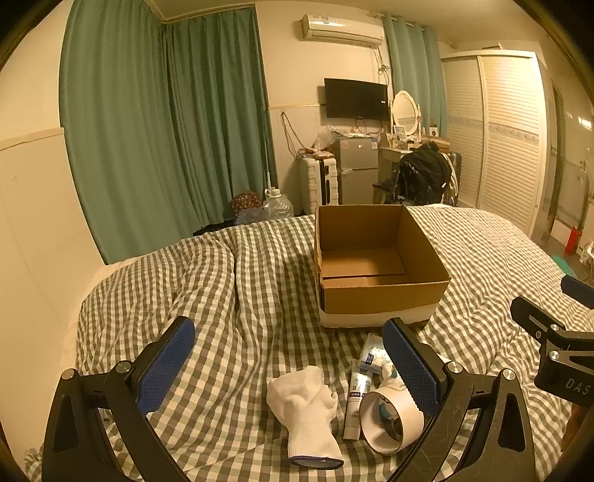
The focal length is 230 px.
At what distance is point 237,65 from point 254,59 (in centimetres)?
14.4

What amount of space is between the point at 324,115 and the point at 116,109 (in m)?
1.55

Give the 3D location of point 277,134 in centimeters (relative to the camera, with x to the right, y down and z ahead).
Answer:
(-8.6, -98.0, 169.6)

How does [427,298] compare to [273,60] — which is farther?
[273,60]

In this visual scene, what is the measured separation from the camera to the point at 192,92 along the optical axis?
135.9 cm

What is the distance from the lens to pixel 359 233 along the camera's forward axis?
18.68 inches

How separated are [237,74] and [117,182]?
1.20m

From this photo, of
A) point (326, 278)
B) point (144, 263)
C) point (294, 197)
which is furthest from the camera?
point (294, 197)

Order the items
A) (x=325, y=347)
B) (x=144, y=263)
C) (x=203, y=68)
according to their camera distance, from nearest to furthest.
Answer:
(x=325, y=347), (x=144, y=263), (x=203, y=68)

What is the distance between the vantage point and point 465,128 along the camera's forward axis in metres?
1.61

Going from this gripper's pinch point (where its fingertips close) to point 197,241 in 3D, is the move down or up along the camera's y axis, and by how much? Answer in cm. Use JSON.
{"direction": "up", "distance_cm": 6.6}

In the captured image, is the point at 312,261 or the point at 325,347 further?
the point at 312,261

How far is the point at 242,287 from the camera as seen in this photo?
0.41 m

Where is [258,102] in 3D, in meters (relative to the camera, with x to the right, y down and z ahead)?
(-0.236, -1.199, 1.515)

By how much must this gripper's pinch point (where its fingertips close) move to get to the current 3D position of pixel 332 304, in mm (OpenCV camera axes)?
(59, 31, 160)

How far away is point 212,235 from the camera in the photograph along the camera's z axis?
0.59 m

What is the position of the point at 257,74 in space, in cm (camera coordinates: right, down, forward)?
(-24.0, -139.4, 135.9)

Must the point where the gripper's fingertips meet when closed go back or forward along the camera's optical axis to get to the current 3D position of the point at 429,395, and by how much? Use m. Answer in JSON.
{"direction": "back", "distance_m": 0.072}

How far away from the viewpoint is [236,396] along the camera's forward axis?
0.799 ft

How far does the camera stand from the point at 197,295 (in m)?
0.34

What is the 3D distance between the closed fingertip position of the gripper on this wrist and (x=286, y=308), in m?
0.27

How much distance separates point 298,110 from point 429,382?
1.95m

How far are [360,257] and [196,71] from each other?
6.086 ft

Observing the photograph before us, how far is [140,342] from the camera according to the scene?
0.29 metres

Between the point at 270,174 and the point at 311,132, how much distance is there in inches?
19.93

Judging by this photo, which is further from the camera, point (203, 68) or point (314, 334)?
point (203, 68)

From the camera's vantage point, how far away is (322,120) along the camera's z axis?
5.414 feet
